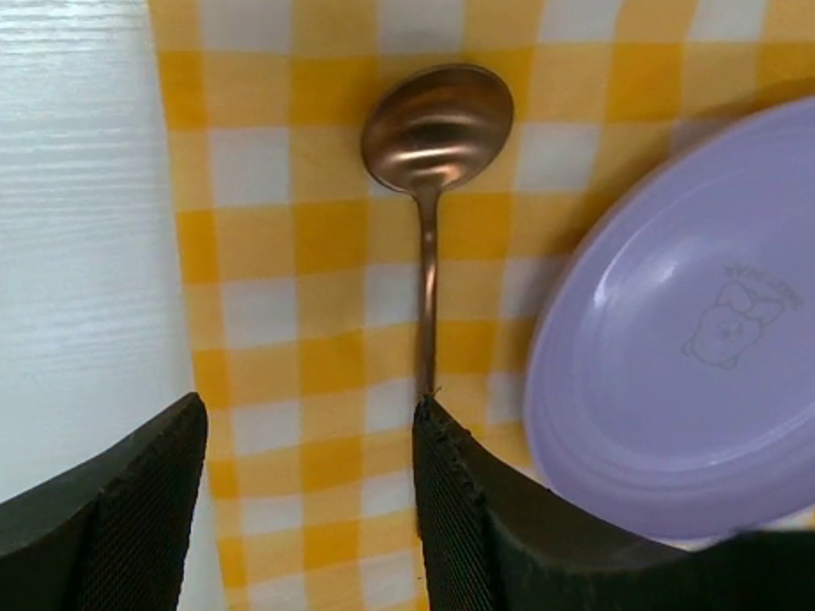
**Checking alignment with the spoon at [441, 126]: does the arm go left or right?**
Right, that's it.

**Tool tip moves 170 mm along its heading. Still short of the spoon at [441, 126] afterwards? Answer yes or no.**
No.

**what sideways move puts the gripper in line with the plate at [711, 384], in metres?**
About 0.168 m right.

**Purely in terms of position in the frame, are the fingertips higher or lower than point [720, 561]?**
The fingertips are higher in the frame.

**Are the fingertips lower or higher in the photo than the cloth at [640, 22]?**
The fingertips are lower in the photo.

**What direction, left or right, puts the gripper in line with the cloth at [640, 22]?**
Right, no doubt.

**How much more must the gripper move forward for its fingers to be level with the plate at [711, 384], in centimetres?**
The plate at [711, 384] is 8.9 cm ahead.

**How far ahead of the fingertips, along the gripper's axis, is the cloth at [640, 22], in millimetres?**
130 mm in the pointing direction.

